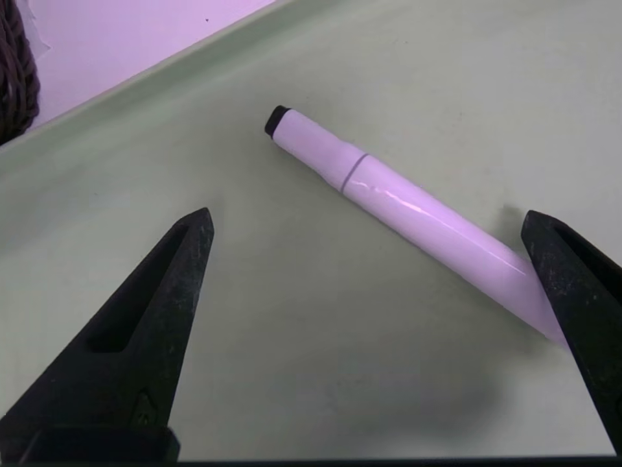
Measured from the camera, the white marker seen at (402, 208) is 129 mm away.
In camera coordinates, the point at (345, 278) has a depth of 148 mm.
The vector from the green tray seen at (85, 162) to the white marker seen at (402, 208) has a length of 141 mm.
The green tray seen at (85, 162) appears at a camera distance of 187 mm.
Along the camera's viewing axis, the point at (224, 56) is 165 mm out.
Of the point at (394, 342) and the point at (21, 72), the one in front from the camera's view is the point at (394, 342).
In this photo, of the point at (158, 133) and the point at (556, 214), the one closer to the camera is the point at (556, 214).
